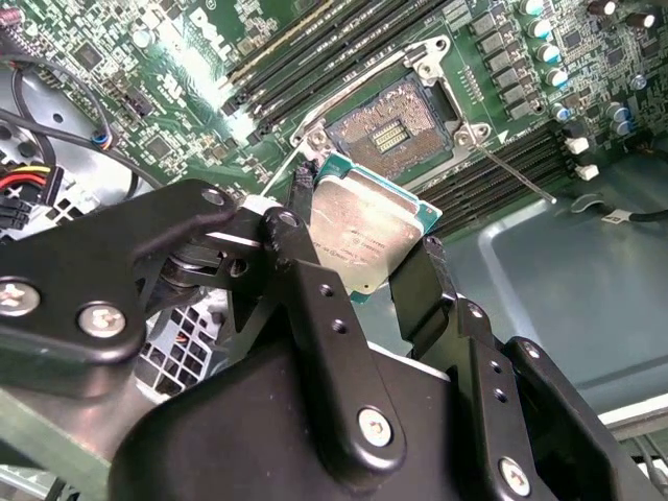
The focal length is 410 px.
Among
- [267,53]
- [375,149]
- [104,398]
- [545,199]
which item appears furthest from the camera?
[545,199]

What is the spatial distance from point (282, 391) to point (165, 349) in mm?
255

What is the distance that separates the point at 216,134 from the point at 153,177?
51 mm

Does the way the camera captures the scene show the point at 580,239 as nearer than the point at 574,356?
No

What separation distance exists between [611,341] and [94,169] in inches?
12.38

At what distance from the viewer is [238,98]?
220mm

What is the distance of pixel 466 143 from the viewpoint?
24.0 cm

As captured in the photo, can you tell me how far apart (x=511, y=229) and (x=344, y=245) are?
6.52 inches

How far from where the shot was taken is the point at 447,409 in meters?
0.08

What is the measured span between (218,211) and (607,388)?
17.2cm

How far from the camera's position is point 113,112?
0.788 feet

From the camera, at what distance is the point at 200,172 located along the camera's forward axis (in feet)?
0.86

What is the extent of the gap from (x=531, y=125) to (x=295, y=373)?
0.23 m

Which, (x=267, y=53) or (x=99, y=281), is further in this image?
(x=267, y=53)

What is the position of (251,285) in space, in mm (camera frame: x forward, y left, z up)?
(116, 23, -10)

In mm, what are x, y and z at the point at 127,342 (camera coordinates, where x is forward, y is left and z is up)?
(62, 31, -14)

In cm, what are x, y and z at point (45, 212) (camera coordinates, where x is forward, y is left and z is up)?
(26.2, 18.4, 2.3)

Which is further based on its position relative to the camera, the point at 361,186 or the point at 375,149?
the point at 375,149

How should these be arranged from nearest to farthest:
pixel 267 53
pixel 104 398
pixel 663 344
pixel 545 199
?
pixel 104 398 < pixel 663 344 < pixel 267 53 < pixel 545 199

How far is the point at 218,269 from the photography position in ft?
0.37

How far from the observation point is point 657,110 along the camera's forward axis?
0.23 m

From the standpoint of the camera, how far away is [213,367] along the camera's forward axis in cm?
32.5

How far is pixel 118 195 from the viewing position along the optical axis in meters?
0.28
